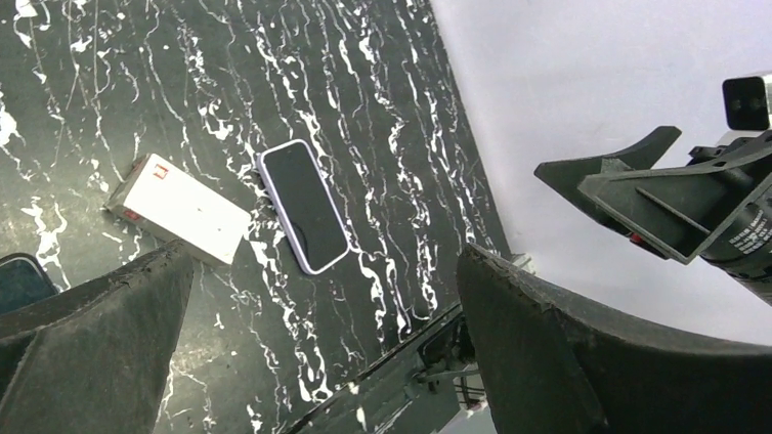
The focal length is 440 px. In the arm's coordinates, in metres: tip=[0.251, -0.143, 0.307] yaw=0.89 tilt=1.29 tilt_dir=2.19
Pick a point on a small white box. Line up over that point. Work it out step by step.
Small white box: pixel (161, 199)
Where the gripper would land: (85, 294)
Gap right in the image ≈ 0.039 m
Gap up in the image ≈ 0.082 m
Image right, in the arm's axes = (cos(yaw), sin(yaw)) = (cos(0.89), sin(0.89)) = (0.629, 0.777)
Image up, in the arm's axes = (-sin(yaw), cos(yaw)) = (-0.777, 0.629)
Move = gap right · image right + gap up · image up = 0.039 · (0.629, 0.777) + 0.082 · (-0.777, 0.629) = (-0.039, 0.082) m
New position = tip + move = (0.251, -0.143) + (-0.039, 0.082) = (0.212, -0.061) m
Distance to move = √((-0.039)² + 0.082²) = 0.091 m
Lined up before the move (within 0.02 m)? 0.091 ≥ 0.02, so no
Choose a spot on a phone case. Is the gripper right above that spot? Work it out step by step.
Phone case: pixel (309, 270)
Where the gripper would land: (85, 294)
Gap right in the image ≈ 0.222 m
Gap up in the image ≈ 0.039 m
Image right, in the arm's axes = (cos(yaw), sin(yaw)) = (cos(0.89), sin(0.89)) = (0.629, 0.777)
Image up, in the arm's axes = (-sin(yaw), cos(yaw)) = (-0.777, 0.629)
Move = gap right · image right + gap up · image up = 0.222 · (0.629, 0.777) + 0.039 · (-0.777, 0.629) = (0.109, 0.197) m
New position = tip + move = (0.251, -0.143) + (0.109, 0.197) = (0.360, 0.054) m
Distance to move = √(0.109² + 0.197²) = 0.225 m
Lined up (within 0.02 m)? 0.225 ≥ 0.02, so no
